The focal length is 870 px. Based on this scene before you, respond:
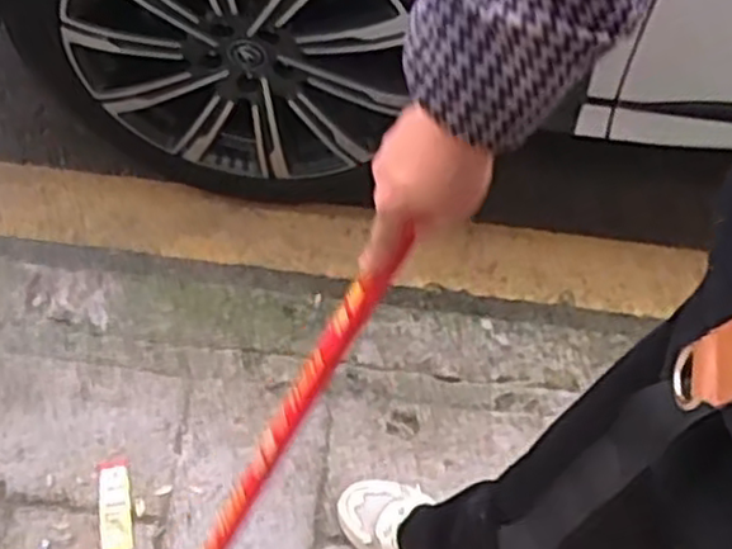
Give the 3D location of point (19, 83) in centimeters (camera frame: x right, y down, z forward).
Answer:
(-65.2, -36.0, 159.9)

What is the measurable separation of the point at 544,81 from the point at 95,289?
3.298ft

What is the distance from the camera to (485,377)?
1277 millimetres

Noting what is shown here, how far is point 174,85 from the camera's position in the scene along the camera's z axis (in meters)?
1.284

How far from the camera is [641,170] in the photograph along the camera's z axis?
5.085ft

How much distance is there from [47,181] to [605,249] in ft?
3.218

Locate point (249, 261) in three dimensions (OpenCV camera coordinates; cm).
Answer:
(-19.6, -2.2, 145.2)

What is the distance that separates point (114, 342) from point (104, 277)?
0.393 ft

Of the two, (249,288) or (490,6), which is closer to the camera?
(490,6)

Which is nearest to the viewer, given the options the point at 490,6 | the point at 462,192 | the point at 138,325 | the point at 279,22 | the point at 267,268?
the point at 490,6

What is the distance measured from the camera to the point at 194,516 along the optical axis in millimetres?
1156

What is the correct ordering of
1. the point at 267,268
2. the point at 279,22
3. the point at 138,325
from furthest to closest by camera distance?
the point at 267,268, the point at 138,325, the point at 279,22

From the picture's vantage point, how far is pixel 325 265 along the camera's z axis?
4.744ft

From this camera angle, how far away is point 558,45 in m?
0.423

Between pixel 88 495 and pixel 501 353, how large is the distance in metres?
0.616

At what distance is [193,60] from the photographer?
123.9 cm

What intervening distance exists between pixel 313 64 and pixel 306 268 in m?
0.376

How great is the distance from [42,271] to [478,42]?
3.419 ft

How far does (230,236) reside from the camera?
147.2 cm

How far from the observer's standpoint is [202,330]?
1277 mm

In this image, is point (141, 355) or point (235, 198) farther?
point (235, 198)

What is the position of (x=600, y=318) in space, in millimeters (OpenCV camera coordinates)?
(386, 72, 1449)
